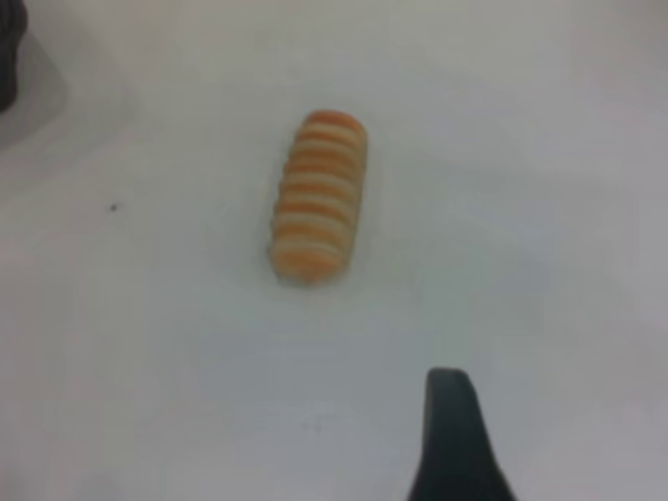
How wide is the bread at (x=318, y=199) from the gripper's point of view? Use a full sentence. The physical width of the bread at (x=318, y=199) comes out to 6.5 centimetres.
